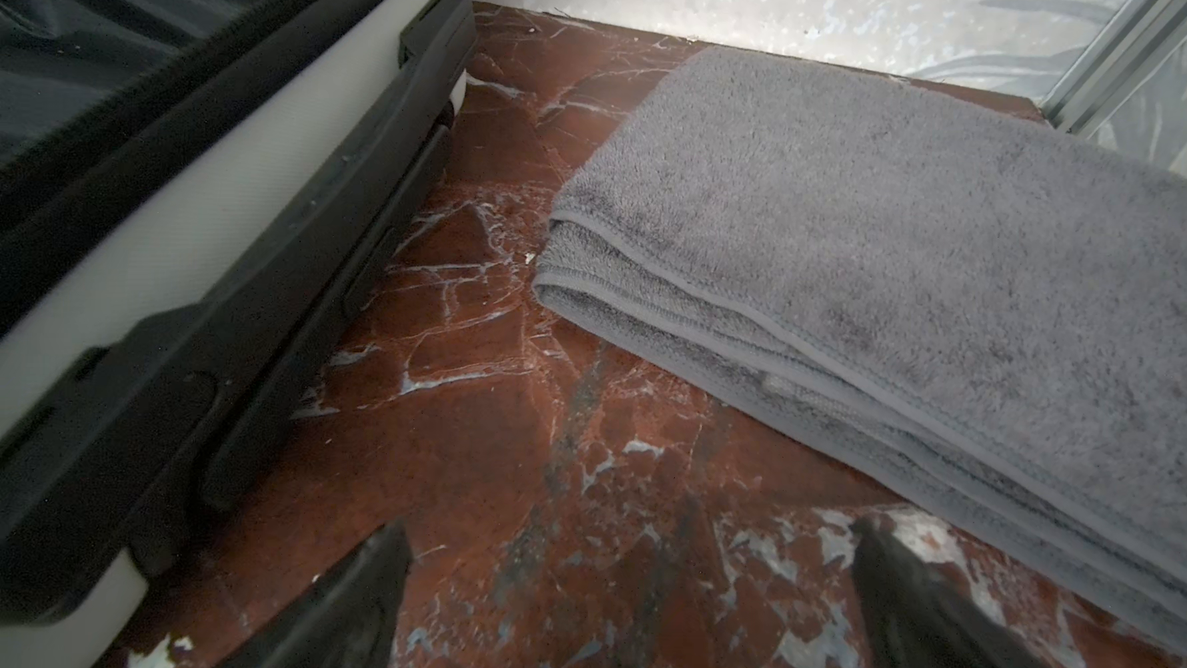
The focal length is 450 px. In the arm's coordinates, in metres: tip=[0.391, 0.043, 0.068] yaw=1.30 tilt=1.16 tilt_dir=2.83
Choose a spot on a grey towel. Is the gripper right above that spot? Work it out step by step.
Grey towel: at (989, 308)
Where the gripper would land: (600, 594)
Gap right in the image ≈ 0.150 m
Gap up in the image ≈ 0.086 m
Image right, in the arm's axes = (cos(yaw), sin(yaw)) = (cos(1.30), sin(1.30)) = (0.267, 0.964)
Image up, in the arm's axes = (-sin(yaw), cos(yaw)) = (-0.964, 0.267)
Move = gap right × image right + gap up × image up = 0.150 × (0.267, 0.964) + 0.086 × (-0.964, 0.267) = (-0.043, 0.168) m
New position = tip + move = (0.391, 0.043) + (-0.043, 0.168) = (0.348, 0.211) m
Distance to move = √((-0.043)² + 0.168²) = 0.173 m
Lined up (within 0.02 m)? 0.173 ≥ 0.02, so no
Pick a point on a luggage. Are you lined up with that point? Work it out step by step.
Luggage: at (237, 33)
Where the gripper would land: (600, 594)
Gap right in the image ≈ -0.096 m
Gap up in the image ≈ 0.093 m
Image right, in the arm's axes = (cos(yaw), sin(yaw)) = (cos(1.30), sin(1.30)) = (0.267, 0.964)
Image up, in the arm's axes = (-sin(yaw), cos(yaw)) = (-0.964, 0.267)
Move = gap right × image right + gap up × image up = -0.096 × (0.267, 0.964) + 0.093 × (-0.964, 0.267) = (-0.115, -0.068) m
New position = tip + move = (0.391, 0.043) + (-0.115, -0.068) = (0.276, -0.025) m
Distance to move = √((-0.115)² + (-0.068)²) = 0.134 m
Lined up (within 0.02 m)? 0.134 ≥ 0.02, so no
